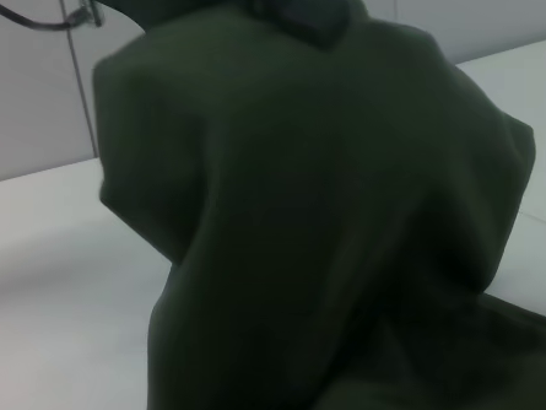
sensor-to-pixel column 27, row 182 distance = 0.74 metres
sensor-to-pixel column 508, row 30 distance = 1.02 metres
sensor-to-pixel column 517, row 349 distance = 0.38 metres
sensor-to-pixel column 491, row 46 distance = 1.01 metres
sensor-to-pixel column 346, row 363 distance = 0.38 metres
sensor-to-pixel column 536, row 312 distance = 0.42 metres
pixel column 237, row 298 depth from viewpoint = 0.33 metres
